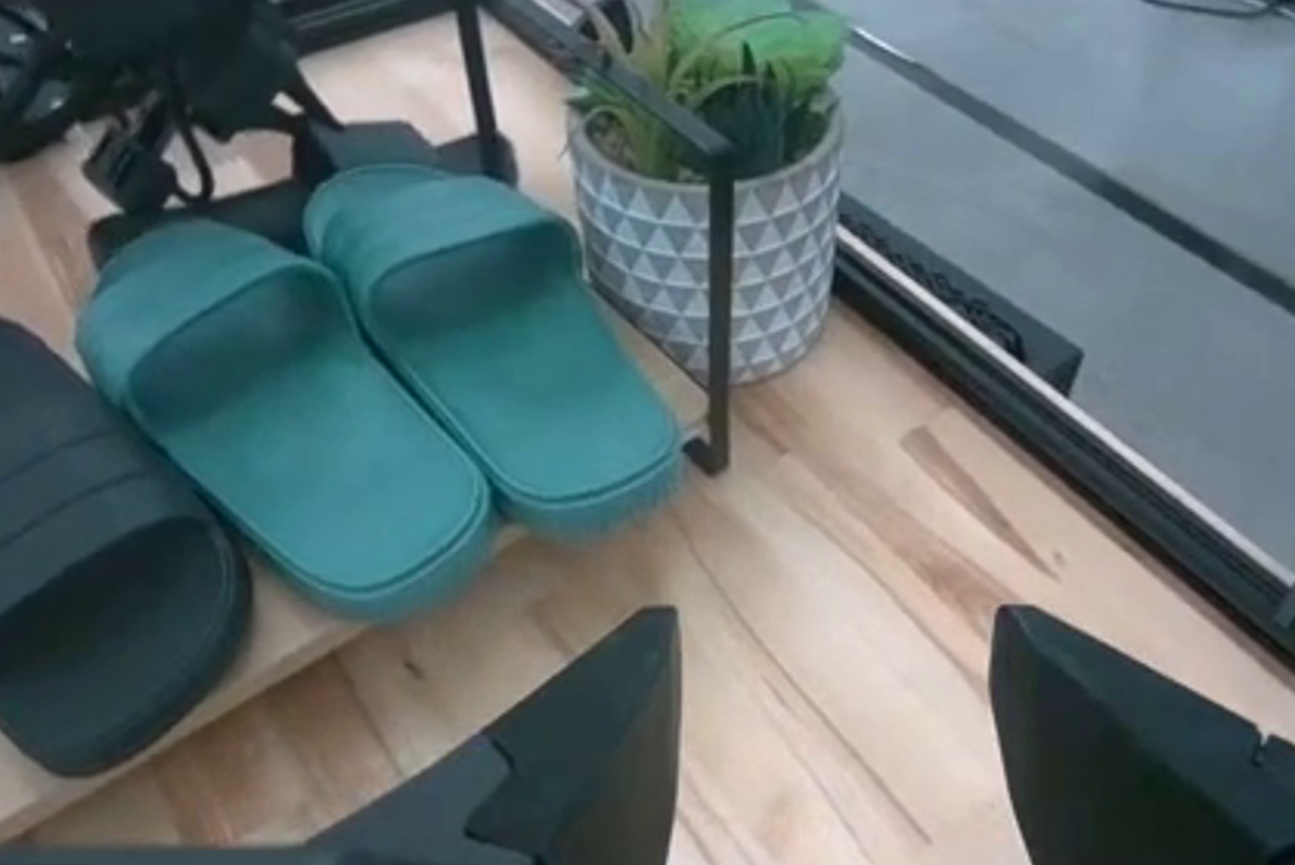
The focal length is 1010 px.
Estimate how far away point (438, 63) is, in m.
0.75
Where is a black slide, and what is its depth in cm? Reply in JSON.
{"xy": [54, 556], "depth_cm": 34.2}
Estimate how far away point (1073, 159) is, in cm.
221.7
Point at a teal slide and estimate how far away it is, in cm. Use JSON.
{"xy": [227, 354], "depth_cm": 41.5}
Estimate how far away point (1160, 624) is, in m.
0.44
